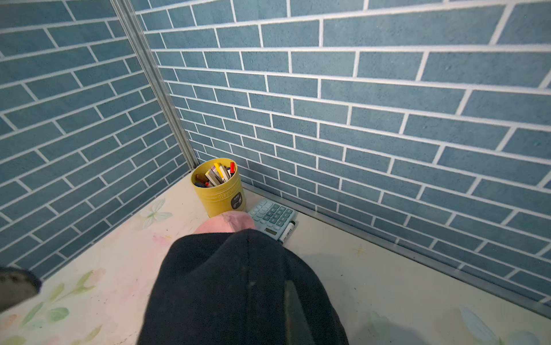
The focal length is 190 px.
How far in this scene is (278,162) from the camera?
1.837ft

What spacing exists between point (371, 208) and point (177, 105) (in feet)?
2.268

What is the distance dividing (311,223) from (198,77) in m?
0.497

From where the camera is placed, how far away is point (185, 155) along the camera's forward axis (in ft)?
2.600

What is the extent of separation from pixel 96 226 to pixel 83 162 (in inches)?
7.83

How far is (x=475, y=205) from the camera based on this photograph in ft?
1.112

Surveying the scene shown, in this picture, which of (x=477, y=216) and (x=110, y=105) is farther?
(x=110, y=105)

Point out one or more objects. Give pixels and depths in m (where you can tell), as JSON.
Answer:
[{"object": "yellow pen cup", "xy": [219, 187], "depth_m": 0.452}, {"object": "cap", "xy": [238, 283]}, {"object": "calculator", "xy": [271, 215], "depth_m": 0.548}, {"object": "marker", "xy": [287, 231], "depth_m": 0.511}]

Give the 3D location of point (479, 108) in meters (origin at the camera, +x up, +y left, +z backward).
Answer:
(0.091, -0.281, -0.269)

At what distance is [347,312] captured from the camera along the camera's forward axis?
381 mm

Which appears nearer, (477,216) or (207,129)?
(477,216)

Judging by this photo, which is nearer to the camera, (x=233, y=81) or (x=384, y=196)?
(x=384, y=196)

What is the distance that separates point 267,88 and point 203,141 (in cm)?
38.4

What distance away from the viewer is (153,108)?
2.181 ft

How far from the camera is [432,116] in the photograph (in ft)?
0.994

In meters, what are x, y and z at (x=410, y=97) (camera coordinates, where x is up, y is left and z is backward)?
(0.120, -0.208, -0.304)

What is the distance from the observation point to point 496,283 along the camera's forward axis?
1.301 feet

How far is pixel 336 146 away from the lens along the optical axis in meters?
0.424
